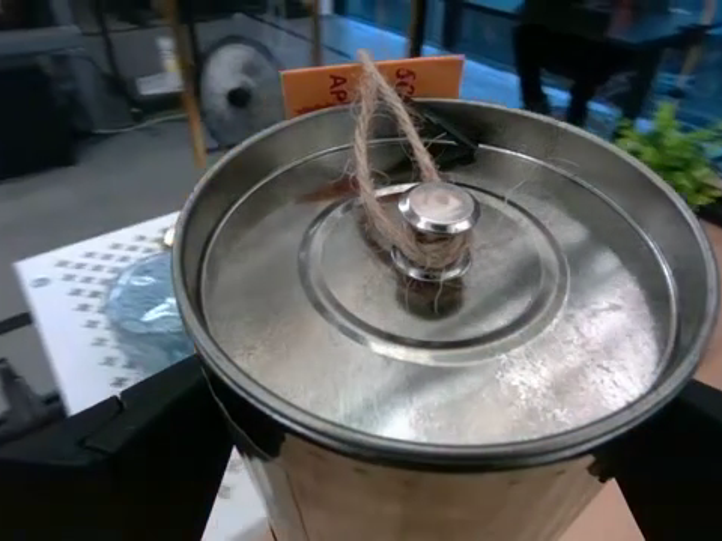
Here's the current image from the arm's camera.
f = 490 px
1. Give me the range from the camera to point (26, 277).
11.6 inches.
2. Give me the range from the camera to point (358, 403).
3.0 inches.
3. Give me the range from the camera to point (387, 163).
4.9 inches.
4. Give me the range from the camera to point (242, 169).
4.3 inches.
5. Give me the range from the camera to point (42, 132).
96.1 inches.
